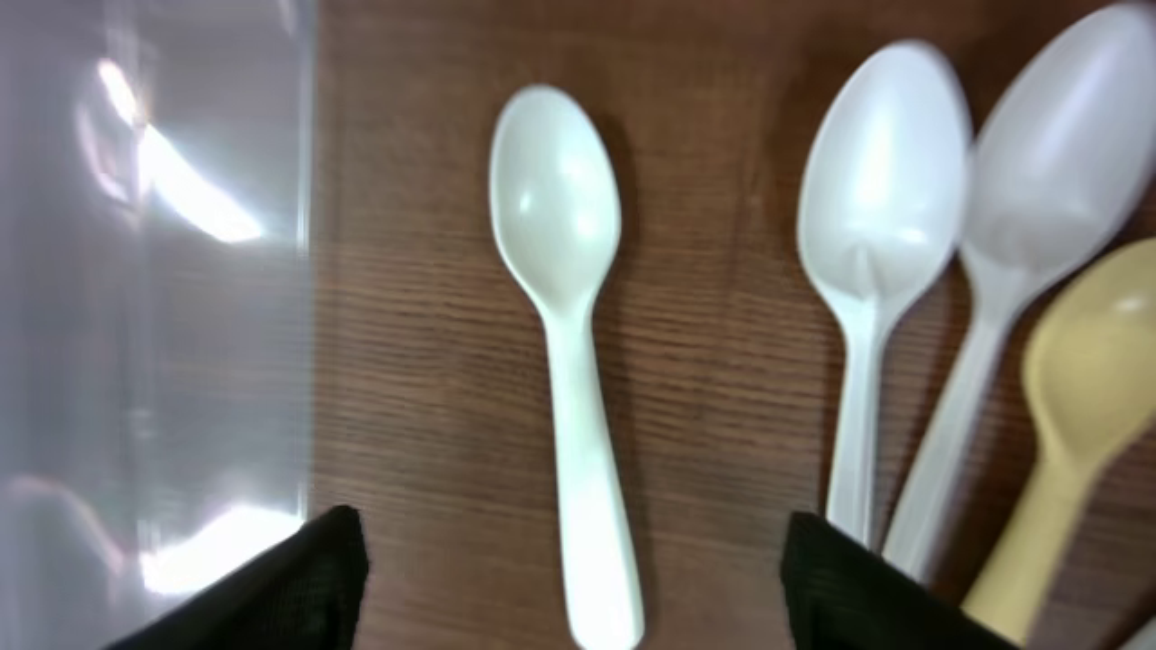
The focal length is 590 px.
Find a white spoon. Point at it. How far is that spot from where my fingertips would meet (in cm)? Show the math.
Where the fingertips would meet: at (571, 537), depth: about 9.5 cm
White spoon: at (885, 179), depth: about 14.5 cm
Forward = object depth - fingertip depth = 14.5 - 9.5 = 5.0 cm
Right of the fingertips: about 7.8 cm
Down from the fingertips: about -7.1 cm
Straight-line distance = sqrt(forward^2 + right^2 + down^2) = sqrt(5.0^2 + 7.8^2 + (-7.1)^2) = 11.7 cm
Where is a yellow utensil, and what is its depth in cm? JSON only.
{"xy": [1090, 362], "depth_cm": 14.8}
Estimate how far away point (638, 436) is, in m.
0.167
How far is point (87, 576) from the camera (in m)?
0.197
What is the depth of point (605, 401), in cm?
16.7
